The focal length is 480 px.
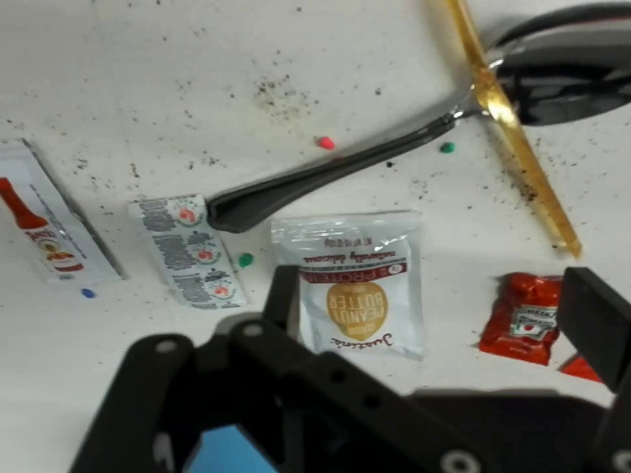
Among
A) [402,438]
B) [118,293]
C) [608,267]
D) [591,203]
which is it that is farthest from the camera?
[118,293]

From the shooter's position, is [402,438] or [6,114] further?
[6,114]

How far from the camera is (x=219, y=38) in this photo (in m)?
0.173

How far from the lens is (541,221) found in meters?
0.210

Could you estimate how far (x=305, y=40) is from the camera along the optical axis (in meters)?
0.169

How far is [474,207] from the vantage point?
20.9 centimetres

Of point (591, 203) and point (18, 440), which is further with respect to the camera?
point (18, 440)

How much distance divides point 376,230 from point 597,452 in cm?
15.5

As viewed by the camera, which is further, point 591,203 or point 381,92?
point 591,203

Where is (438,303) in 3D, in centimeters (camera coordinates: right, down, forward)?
(6.5, 3.6, 25.4)

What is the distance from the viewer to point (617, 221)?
8.11 inches

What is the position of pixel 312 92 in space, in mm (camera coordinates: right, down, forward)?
(-1, -54, 182)

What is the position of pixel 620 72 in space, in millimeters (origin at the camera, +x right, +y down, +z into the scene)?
(97, -52, 149)

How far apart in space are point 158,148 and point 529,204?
160 mm

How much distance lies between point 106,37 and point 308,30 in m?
0.073

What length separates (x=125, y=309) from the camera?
11.26 inches

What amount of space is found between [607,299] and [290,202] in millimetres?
133

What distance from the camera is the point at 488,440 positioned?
81mm

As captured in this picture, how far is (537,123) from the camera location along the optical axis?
173mm

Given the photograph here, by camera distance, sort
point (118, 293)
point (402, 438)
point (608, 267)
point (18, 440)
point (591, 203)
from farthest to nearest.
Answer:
point (18, 440) > point (118, 293) > point (608, 267) > point (591, 203) > point (402, 438)

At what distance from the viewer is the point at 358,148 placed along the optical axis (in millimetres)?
196

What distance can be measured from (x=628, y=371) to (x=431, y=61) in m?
0.120

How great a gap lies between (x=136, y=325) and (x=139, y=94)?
0.511 feet
